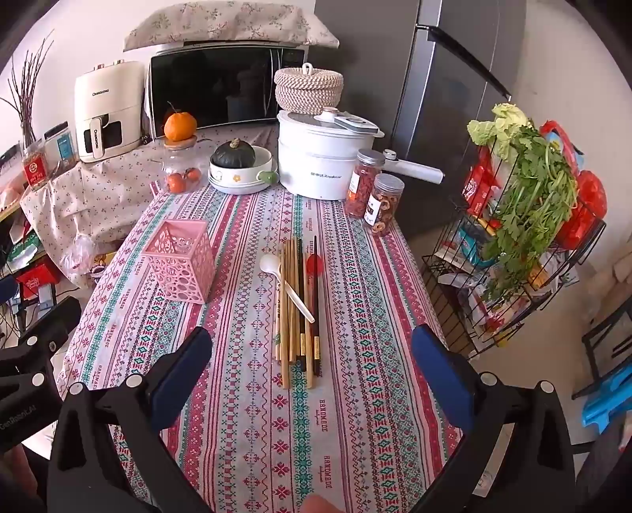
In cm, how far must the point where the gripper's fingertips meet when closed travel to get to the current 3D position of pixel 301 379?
17.7

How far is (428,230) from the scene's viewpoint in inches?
40.33

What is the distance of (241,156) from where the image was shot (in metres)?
0.490

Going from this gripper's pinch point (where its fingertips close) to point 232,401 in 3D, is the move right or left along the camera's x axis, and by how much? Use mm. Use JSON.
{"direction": "left", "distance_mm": 93}

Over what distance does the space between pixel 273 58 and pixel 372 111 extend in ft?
1.137

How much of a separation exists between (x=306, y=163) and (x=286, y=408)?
1.449 feet

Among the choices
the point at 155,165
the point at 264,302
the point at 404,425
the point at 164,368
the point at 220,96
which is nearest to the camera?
the point at 164,368

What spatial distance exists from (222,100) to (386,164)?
0.482m

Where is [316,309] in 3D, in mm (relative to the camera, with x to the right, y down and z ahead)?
(7, 68, 338)

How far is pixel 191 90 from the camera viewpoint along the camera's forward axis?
0.466 m

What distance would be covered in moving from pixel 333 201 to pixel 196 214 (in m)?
0.313

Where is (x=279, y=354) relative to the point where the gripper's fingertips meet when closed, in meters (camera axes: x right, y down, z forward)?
(-0.042, 0.081, 0.160)

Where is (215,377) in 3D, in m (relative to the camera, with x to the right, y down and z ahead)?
(-0.117, 0.142, 0.256)

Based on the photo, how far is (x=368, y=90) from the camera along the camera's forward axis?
616mm

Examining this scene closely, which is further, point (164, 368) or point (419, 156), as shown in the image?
point (419, 156)

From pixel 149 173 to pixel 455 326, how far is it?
3.068ft

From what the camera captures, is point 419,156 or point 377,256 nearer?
point 377,256

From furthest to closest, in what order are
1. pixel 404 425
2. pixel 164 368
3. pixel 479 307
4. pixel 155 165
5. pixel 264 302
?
pixel 155 165 > pixel 479 307 > pixel 264 302 > pixel 404 425 > pixel 164 368

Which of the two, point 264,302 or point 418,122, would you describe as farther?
point 418,122

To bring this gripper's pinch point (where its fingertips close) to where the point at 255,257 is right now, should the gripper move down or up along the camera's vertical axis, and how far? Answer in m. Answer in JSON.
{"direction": "up", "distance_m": 0.043}

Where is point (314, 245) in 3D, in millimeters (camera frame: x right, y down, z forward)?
(4, -27, 425)

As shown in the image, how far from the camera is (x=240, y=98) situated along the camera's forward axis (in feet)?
1.847

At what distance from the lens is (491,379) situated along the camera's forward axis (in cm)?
6.1

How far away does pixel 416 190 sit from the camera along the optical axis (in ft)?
2.468

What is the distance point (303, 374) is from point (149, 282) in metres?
0.285

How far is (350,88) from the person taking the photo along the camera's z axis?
0.673 m

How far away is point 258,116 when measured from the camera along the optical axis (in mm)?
635
